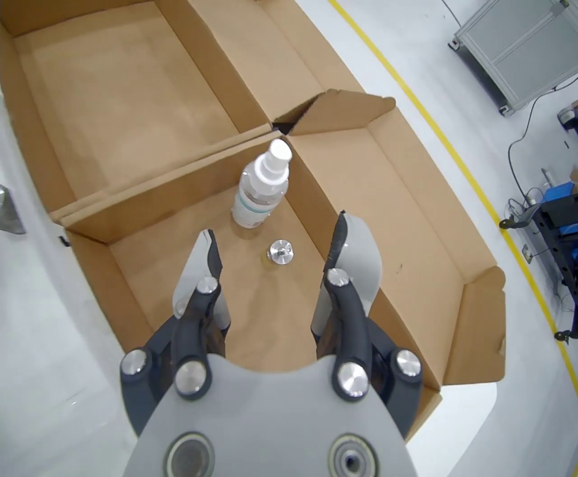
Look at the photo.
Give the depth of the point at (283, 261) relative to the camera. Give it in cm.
Maybe 25.6 cm.
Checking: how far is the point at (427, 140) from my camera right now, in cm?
It's about 139.7 cm away.
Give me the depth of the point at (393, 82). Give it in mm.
Somewhere near 1449 mm.
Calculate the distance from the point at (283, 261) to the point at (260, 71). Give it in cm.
I get 23.3 cm.
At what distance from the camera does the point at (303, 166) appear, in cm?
Estimated at 23.1 cm.
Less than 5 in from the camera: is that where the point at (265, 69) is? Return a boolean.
False
